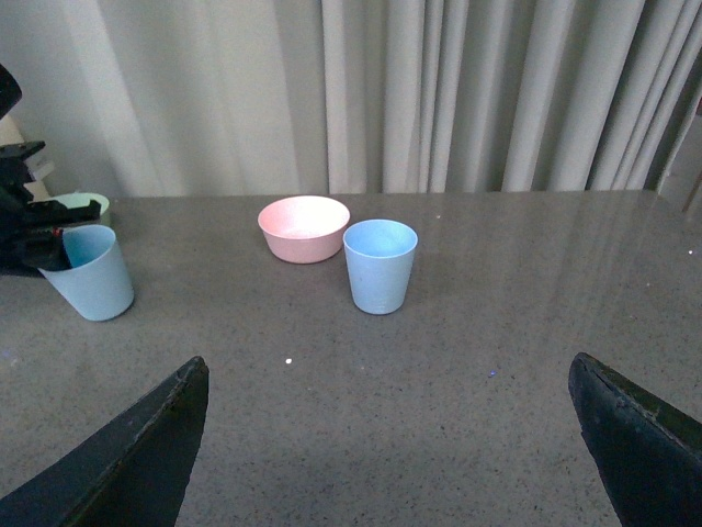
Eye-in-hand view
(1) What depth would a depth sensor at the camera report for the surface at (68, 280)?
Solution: 432 mm
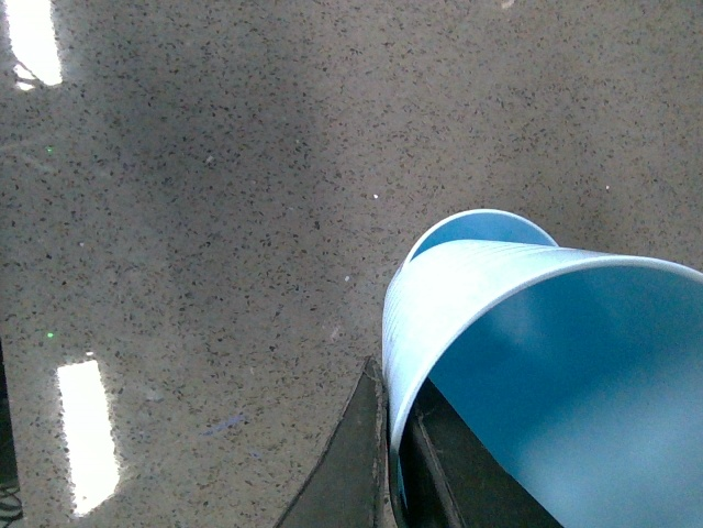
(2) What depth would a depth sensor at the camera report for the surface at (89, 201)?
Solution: 230 mm
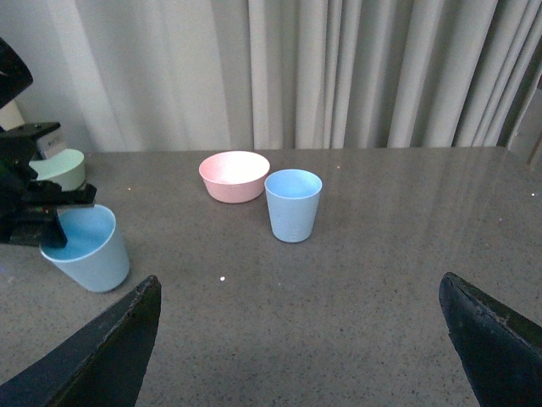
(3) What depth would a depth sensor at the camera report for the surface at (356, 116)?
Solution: 728 mm
